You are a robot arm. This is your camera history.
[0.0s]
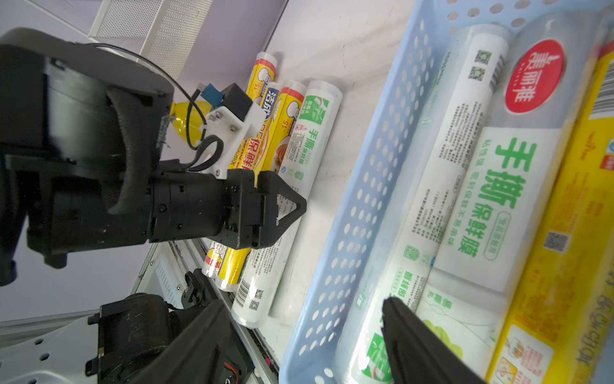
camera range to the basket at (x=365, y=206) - 8 in
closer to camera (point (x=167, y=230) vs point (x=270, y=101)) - point (x=167, y=230)
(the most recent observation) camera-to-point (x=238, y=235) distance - 7 in
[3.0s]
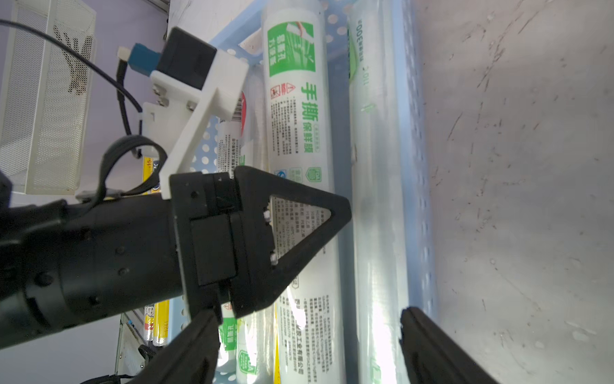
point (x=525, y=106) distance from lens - 6 in
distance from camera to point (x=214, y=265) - 4 in
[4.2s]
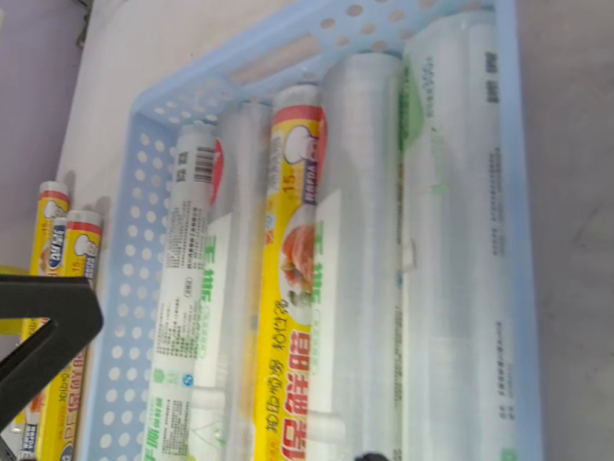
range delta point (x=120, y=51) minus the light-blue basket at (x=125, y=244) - 9 in
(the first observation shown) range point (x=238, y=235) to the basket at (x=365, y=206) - 5 in
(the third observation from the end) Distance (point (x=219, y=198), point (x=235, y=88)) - 4 in
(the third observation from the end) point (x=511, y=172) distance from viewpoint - 6 in
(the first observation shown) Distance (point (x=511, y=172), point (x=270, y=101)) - 12 in
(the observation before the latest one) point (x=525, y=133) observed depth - 6 in
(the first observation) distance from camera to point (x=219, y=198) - 8 in
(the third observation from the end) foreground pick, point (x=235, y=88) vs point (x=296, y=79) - point (x=235, y=88)
